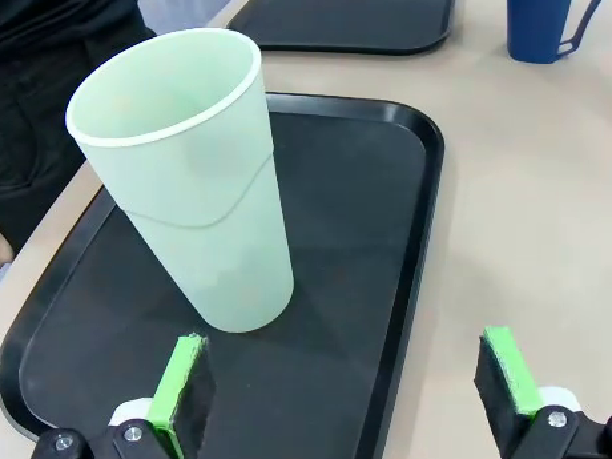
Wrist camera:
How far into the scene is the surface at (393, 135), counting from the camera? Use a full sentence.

The camera is separated from the surface at (393, 135) by 38.9 centimeters.

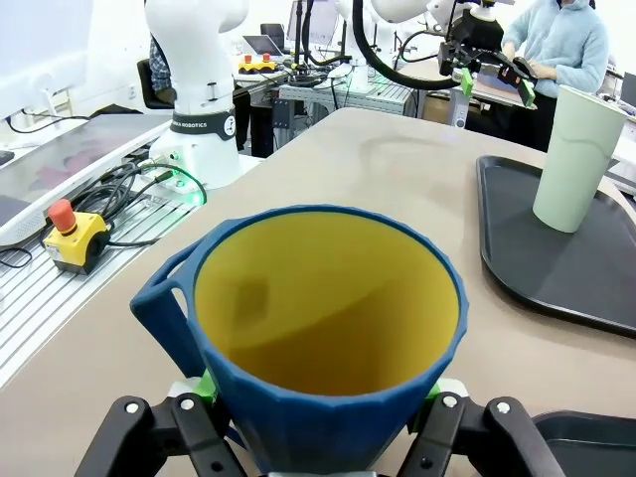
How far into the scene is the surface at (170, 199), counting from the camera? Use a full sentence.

The camera is separated from the surface at (170, 199) by 62.4 centimeters.

